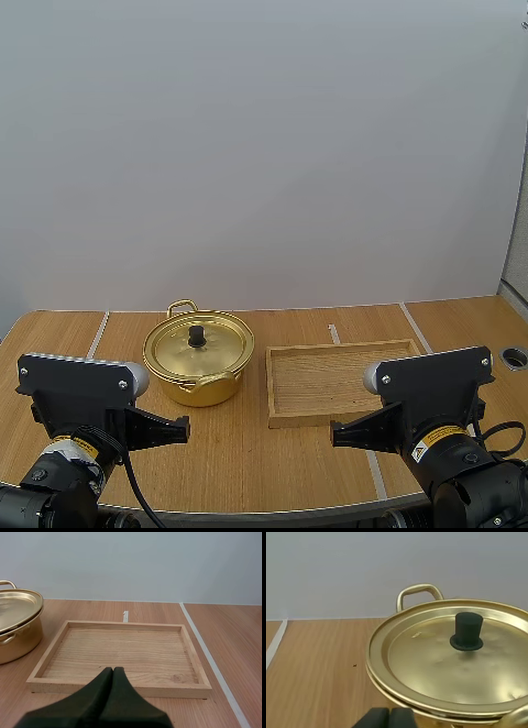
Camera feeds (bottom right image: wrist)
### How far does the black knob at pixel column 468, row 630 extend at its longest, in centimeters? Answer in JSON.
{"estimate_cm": 3.1}

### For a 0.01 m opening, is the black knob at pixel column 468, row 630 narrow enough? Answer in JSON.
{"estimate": false}

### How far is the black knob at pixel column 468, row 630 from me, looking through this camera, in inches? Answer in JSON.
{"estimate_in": 10.8}

